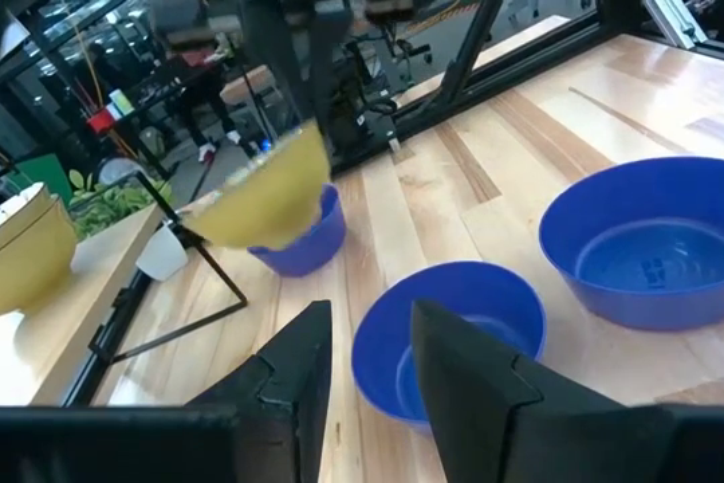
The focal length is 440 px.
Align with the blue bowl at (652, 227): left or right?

right

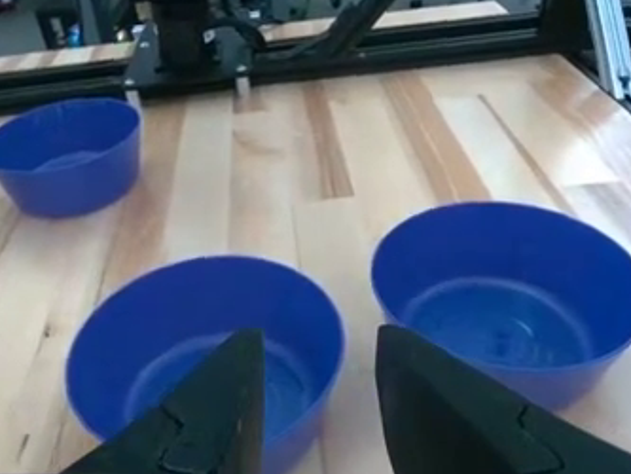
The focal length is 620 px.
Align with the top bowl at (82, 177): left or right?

left

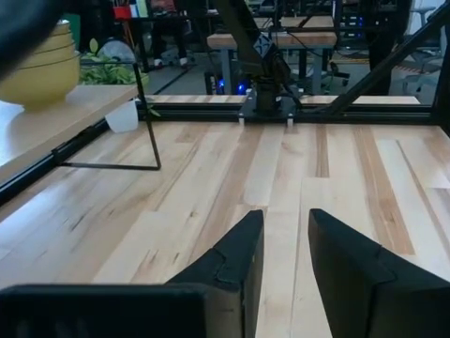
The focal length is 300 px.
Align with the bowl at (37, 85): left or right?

left

